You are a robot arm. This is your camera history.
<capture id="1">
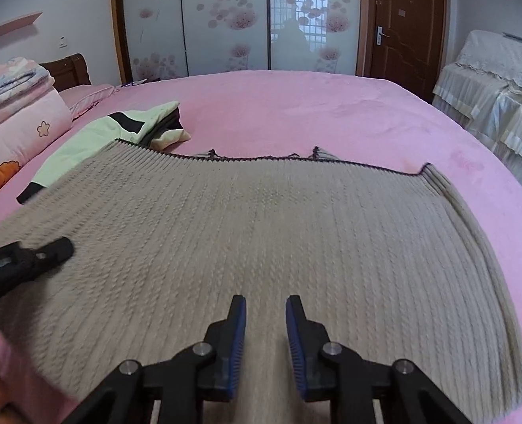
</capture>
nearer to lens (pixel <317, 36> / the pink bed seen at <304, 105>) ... The pink bed seen at <304, 105>.
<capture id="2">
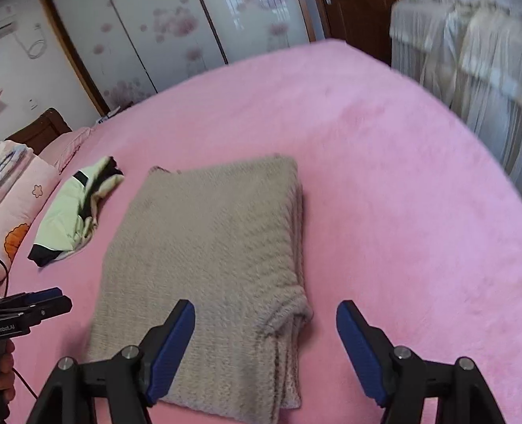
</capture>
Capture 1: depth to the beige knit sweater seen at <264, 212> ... 23.6 cm.
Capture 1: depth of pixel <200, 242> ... 20.4 cm.
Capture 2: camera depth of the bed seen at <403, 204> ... 25.3 cm.
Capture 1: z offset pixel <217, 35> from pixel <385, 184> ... 130.6 cm.
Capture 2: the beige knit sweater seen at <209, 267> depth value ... 22.1 cm.
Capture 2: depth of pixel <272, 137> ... 44.0 cm.
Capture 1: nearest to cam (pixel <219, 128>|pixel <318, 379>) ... Pixel <318, 379>.
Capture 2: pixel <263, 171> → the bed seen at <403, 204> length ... 17.3 cm.
